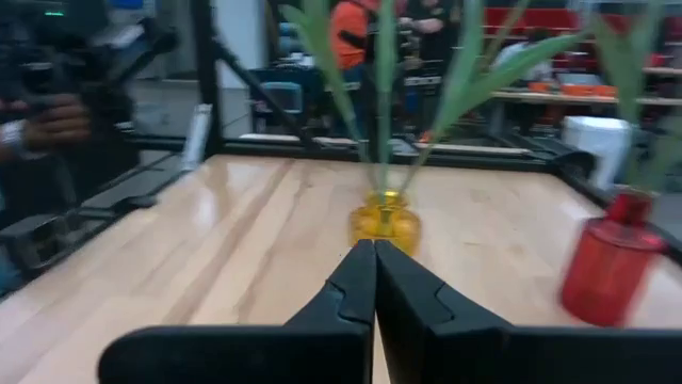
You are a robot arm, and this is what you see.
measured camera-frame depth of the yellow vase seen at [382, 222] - 32.2 centimetres
